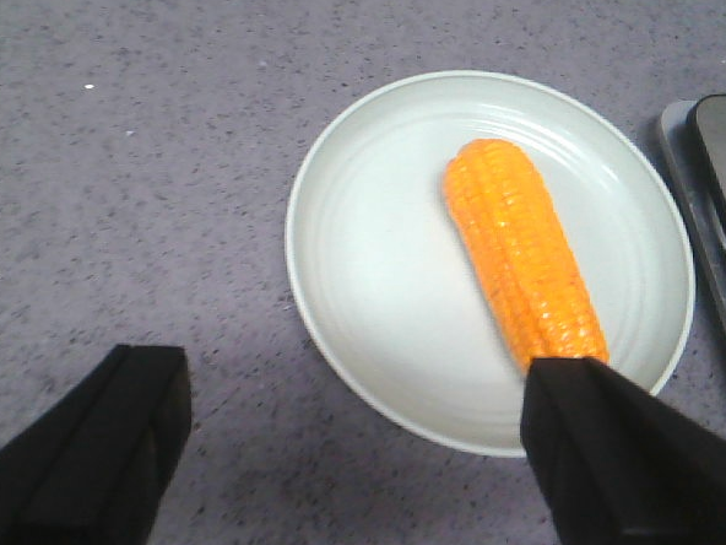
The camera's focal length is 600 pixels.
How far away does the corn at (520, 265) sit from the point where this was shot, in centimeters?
26.9 cm
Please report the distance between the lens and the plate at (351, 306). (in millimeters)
286 mm
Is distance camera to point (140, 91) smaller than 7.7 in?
Nope
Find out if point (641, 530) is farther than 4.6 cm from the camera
Yep
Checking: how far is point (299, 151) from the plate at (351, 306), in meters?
0.096 m
